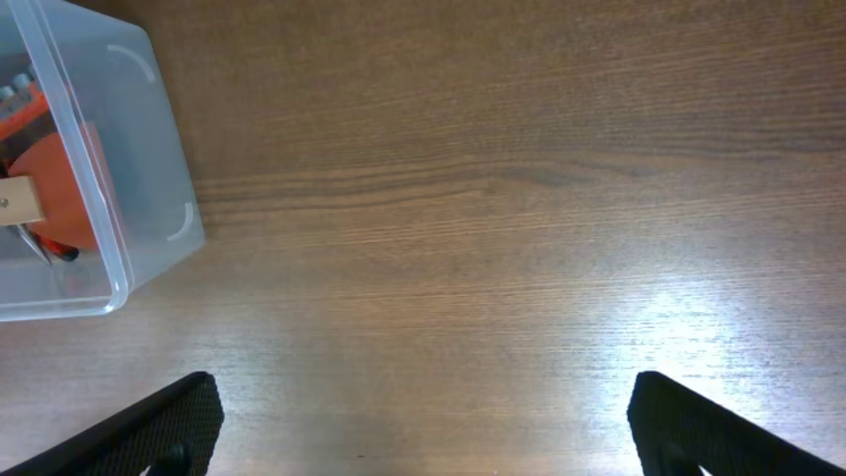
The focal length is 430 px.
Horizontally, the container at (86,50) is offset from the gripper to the left.
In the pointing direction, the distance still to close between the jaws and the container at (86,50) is 193 mm.
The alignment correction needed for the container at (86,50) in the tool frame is 192 mm to the left and 67 mm up.
